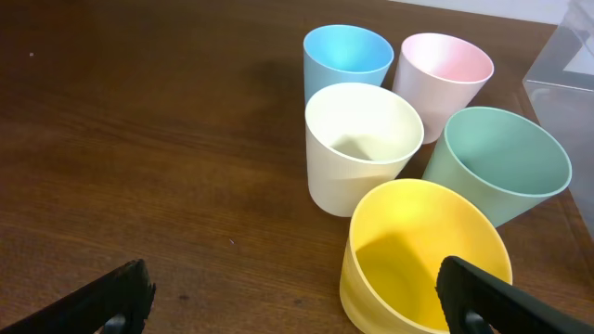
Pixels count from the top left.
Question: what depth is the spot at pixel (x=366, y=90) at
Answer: approximately 219 millimeters

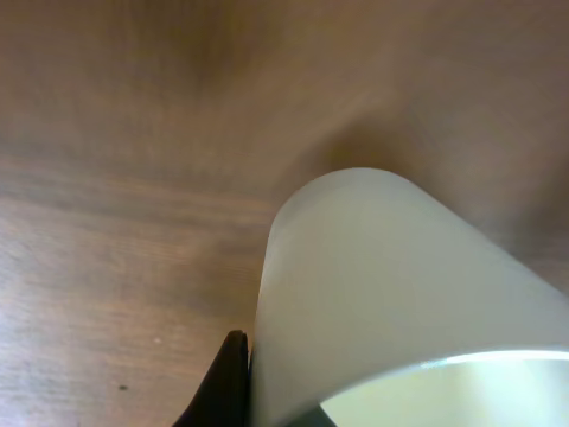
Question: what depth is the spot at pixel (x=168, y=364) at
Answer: approximately 250 millimeters

